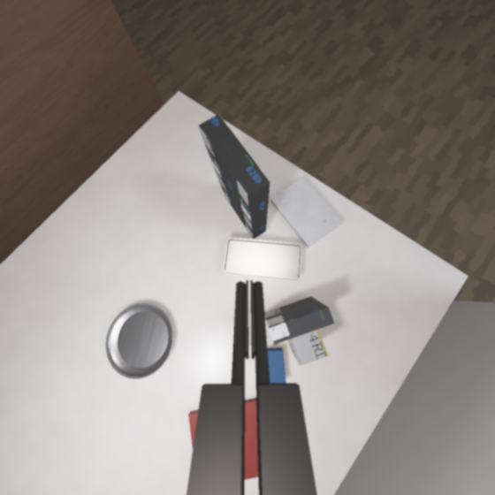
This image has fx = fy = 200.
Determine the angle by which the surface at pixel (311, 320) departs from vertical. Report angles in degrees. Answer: 79
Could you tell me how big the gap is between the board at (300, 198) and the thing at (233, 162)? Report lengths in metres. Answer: 0.046
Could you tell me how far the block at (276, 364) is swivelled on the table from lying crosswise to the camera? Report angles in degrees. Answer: 86
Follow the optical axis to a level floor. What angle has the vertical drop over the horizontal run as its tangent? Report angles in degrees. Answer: 76
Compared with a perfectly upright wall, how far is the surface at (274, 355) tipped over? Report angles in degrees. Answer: 89
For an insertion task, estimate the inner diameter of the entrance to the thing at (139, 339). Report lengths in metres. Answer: 0.130
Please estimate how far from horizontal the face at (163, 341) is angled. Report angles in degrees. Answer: 1
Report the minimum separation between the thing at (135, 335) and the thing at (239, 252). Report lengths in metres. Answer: 0.139
